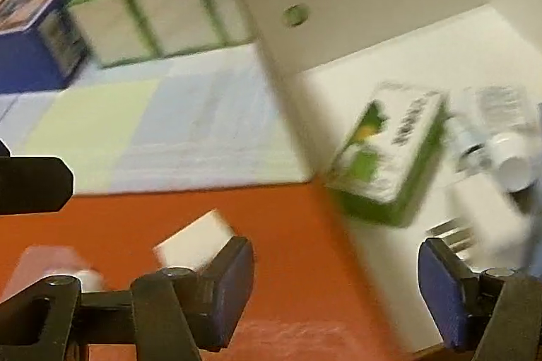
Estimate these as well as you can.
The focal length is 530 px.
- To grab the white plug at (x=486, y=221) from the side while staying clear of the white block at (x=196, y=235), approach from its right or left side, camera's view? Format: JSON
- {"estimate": "right"}
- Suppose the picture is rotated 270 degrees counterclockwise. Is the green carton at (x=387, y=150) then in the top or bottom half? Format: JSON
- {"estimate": "bottom"}
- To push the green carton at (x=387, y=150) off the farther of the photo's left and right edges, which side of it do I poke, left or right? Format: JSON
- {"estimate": "right"}
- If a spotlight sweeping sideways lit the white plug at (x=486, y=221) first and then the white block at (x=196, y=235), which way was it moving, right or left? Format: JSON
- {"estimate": "left"}
